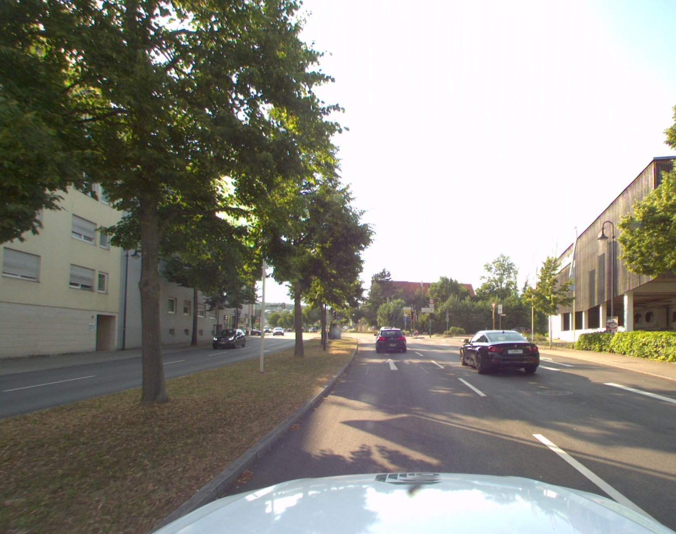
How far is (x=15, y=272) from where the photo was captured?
20.2 m

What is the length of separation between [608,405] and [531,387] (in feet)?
7.57

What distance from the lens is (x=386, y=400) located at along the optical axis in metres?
7.87

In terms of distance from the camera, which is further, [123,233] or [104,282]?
[104,282]

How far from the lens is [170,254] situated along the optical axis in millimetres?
8925

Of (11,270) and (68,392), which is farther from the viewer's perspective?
(11,270)

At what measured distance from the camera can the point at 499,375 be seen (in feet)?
36.4

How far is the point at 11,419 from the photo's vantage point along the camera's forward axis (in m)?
6.68

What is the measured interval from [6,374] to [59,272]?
8.07m

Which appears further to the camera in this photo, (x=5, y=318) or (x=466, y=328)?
(x=466, y=328)

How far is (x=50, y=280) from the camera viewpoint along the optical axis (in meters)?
22.1

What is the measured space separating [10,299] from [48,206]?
18.4 meters

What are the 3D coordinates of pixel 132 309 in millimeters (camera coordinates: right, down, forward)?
(-13445, 3058, 29003)

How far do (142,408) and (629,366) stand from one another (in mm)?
14385

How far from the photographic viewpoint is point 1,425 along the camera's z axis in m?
6.35

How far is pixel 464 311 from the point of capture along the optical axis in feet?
217

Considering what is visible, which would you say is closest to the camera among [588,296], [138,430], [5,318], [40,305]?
[138,430]

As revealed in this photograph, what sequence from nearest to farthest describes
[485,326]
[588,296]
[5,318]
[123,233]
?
[123,233] → [5,318] → [588,296] → [485,326]

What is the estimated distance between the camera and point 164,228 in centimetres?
759

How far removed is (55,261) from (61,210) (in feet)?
67.1

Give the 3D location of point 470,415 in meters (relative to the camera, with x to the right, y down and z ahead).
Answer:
(2.26, 2.47, 6.15)

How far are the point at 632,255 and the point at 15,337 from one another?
2489 cm

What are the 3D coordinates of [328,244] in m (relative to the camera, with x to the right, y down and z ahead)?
(-0.25, -0.86, 16.52)
